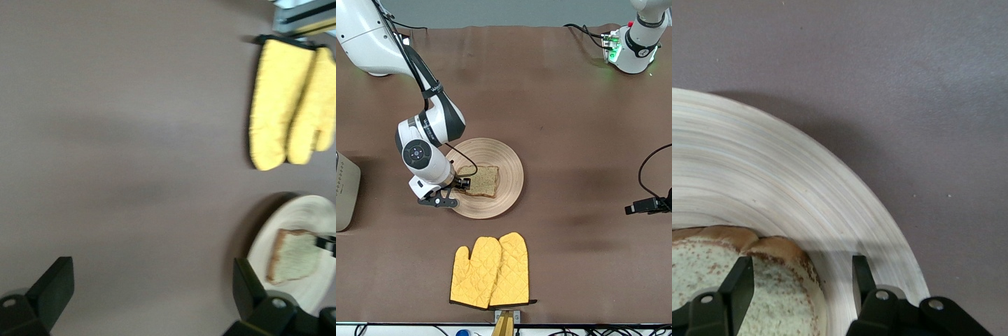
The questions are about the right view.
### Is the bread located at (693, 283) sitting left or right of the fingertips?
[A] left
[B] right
[A]

